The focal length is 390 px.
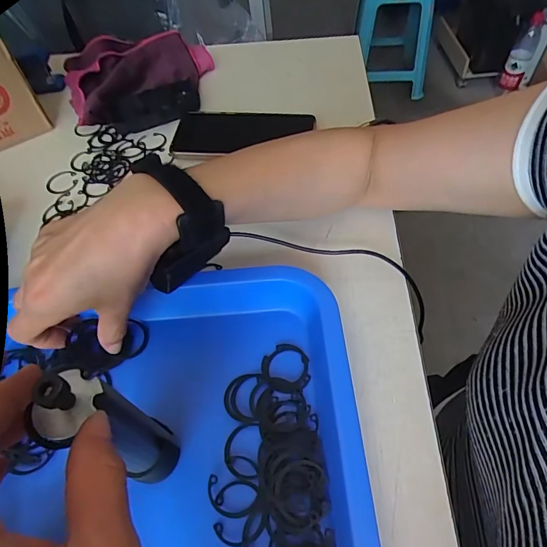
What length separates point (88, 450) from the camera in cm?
14.6

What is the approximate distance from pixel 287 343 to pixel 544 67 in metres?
2.014

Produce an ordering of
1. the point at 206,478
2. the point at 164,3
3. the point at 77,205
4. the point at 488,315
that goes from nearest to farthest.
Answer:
the point at 206,478 < the point at 77,205 < the point at 164,3 < the point at 488,315

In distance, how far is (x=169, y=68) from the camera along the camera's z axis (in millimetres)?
513

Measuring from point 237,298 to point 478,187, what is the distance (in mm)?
197

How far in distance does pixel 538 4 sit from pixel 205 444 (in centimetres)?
200.3

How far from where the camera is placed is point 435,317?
1197mm

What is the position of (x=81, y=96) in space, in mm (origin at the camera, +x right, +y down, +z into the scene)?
(-238, -221, 486)

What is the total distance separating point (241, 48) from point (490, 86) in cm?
174.1

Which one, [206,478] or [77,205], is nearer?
[206,478]

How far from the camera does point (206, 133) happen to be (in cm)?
49.3

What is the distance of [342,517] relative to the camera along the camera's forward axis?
0.789 ft

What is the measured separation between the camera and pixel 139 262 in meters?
0.247

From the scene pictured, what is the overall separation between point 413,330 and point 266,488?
0.534 ft

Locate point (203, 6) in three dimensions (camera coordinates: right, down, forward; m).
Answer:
(-0.124, -0.468, 0.685)

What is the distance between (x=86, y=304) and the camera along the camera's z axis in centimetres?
25.0

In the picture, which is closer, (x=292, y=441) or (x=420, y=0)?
(x=292, y=441)

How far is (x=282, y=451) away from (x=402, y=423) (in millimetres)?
88

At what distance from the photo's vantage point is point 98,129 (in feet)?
1.593

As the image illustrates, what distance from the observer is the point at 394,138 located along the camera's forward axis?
329mm

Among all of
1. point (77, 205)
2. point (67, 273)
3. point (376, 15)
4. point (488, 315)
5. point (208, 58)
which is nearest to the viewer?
point (67, 273)

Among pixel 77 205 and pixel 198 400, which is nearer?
pixel 198 400

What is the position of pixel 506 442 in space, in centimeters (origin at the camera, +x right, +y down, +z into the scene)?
(13.0, 9.4, 21.7)
